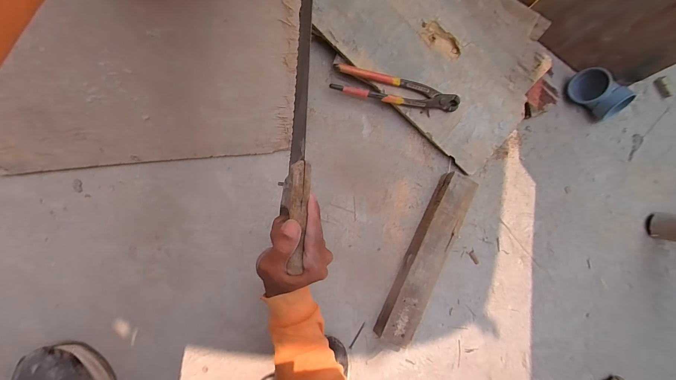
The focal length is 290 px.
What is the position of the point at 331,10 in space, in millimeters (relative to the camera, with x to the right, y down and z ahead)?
(-10, -285, 457)

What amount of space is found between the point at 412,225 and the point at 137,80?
47.2cm

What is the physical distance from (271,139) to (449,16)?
0.36m

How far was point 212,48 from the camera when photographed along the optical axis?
1.114 feet

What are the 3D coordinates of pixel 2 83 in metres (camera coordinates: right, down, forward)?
(-0.385, -0.122, 0.331)

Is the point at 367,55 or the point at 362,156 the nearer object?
the point at 367,55

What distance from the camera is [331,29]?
465 millimetres

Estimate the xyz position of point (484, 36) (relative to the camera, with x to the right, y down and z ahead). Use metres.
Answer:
(0.254, -0.266, 0.500)

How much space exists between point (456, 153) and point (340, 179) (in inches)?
8.65

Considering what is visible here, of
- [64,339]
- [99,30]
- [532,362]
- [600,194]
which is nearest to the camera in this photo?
[99,30]

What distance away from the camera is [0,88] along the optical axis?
0.33m

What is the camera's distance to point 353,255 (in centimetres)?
51.4

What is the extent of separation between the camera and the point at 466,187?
51.3 cm

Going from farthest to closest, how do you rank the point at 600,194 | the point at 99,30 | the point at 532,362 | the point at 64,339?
the point at 600,194
the point at 532,362
the point at 64,339
the point at 99,30

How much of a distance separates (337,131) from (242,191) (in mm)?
195

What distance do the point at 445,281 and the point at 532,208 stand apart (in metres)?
0.24

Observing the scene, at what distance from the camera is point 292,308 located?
35.6 centimetres

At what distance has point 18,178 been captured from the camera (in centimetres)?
44.0

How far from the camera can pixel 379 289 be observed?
51.9 cm

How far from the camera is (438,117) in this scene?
1.685ft

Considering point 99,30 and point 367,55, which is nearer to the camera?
point 99,30

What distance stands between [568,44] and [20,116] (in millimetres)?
918

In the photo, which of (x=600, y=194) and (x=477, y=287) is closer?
(x=477, y=287)
